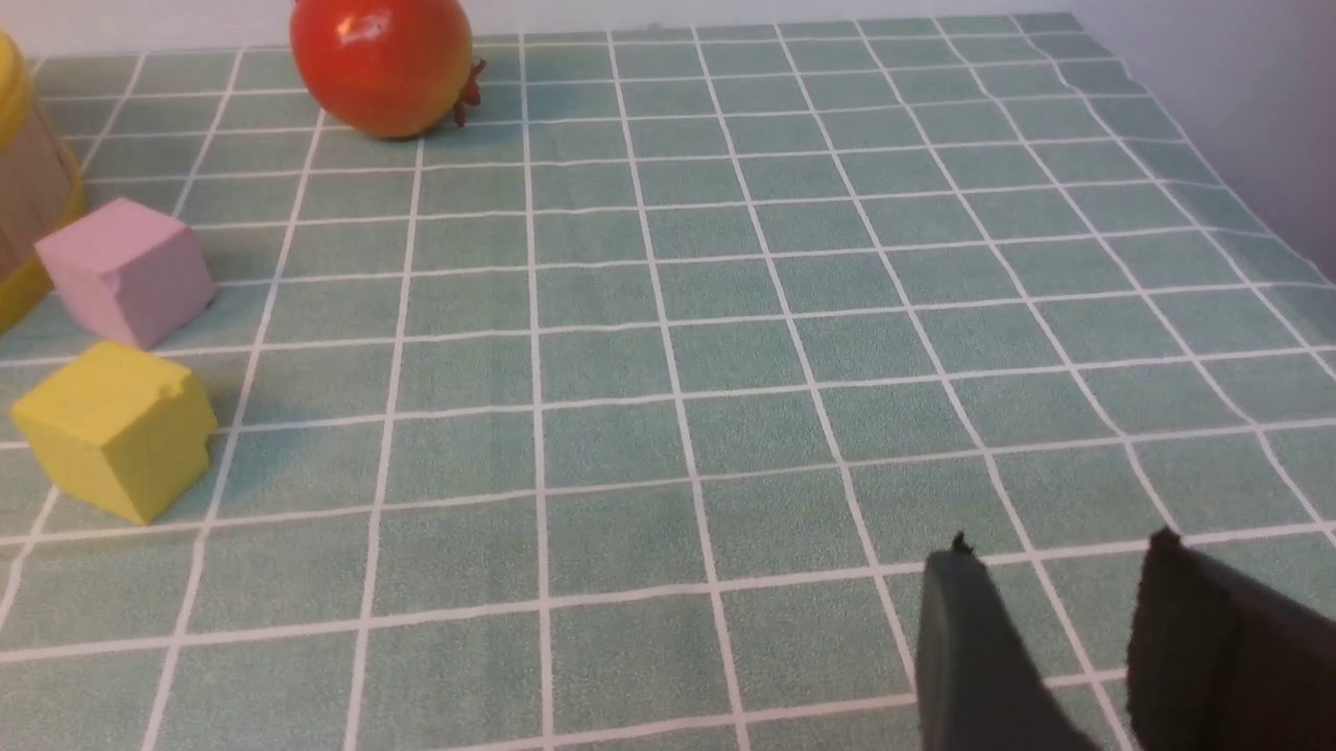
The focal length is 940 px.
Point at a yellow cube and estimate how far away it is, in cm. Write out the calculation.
Pixel: (113, 420)
Endpoints: (54, 484), (195, 376)
Span in the image = √((195 − 54)² + (484 − 376)²) = 178 px
True span ≈ 5.4 cm
Depth = focal length × true span ÷ span in the image = 940 × 5.4 ÷ 178 = 28.5 cm
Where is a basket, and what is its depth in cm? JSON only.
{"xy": [44, 204], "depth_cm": 35.3}
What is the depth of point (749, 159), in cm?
44.7
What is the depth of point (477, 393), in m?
0.326
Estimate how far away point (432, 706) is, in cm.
24.3
